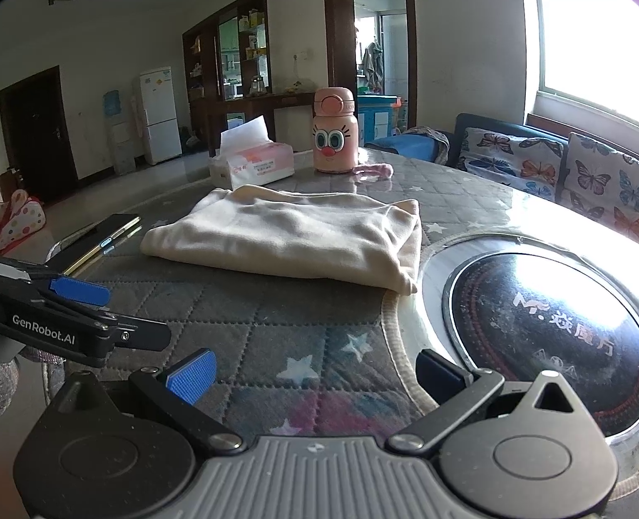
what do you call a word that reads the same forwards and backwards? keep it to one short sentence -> a word that reads the same both ways is called a palindrome.
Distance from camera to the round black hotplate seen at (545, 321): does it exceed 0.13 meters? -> Yes.
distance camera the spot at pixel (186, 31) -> 3.584 meters.
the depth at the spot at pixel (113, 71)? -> 3.187 meters.
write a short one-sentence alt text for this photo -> a robot gripper faces a folded cream cloth on a quilted grey table cover in a living space.
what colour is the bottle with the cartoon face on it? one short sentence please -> the bottle with the cartoon face is pink.
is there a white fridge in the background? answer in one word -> yes
